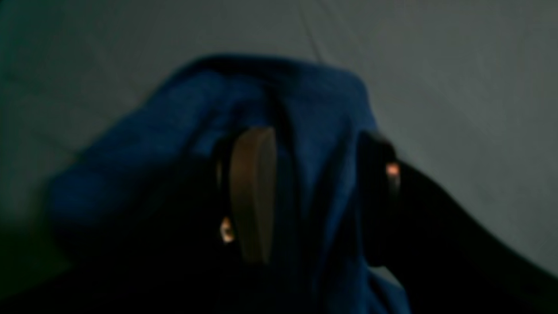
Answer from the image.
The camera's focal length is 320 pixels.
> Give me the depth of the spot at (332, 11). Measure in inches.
Looks like 7.4 inches.
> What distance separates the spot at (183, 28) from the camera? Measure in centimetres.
21.8 centimetres from the camera.
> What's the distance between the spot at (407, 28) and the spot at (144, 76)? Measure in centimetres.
About 16.5 centimetres, straight-line.
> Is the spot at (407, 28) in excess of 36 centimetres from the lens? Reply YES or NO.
NO
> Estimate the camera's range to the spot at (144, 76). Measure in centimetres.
Somewhere near 21.6 centimetres.
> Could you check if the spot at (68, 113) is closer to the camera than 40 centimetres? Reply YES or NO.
YES
